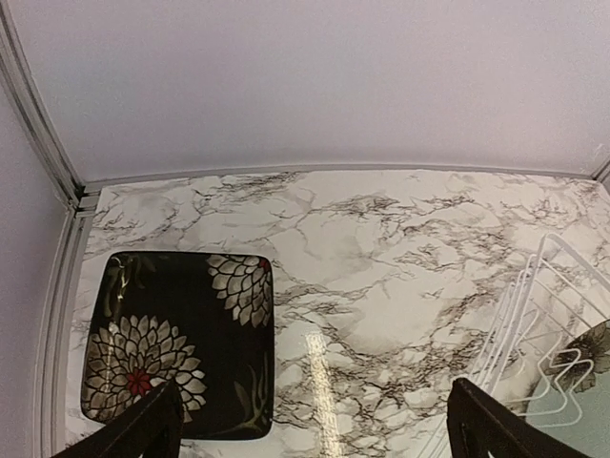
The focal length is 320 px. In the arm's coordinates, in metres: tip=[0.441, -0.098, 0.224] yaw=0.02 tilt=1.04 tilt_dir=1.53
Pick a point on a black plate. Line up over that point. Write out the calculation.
Black plate: pixel (187, 317)
Where the gripper would land: (294, 422)
Gap right in the picture ≈ -0.114 m
Gap up in the picture ≈ 0.101 m
Picture right, in the arm's axes = (cos(yaw), sin(yaw)) = (cos(0.02), sin(0.02)) = (1.000, 0.020)
Picture up, in the arm's axes = (-sin(yaw), cos(yaw)) = (-0.020, 1.000)
Move = gap right × picture right + gap up × picture up = -0.114 × (1.000, 0.020) + 0.101 × (-0.020, 1.000) = (-0.116, 0.099) m
New position = tip + move = (0.441, -0.098) + (-0.116, 0.099) = (0.325, 0.001) m
Length of the move = √((-0.116)² + 0.099²) = 0.153 m
Lined up before moving (within 0.02 m)? 0.153 ≥ 0.02, so no
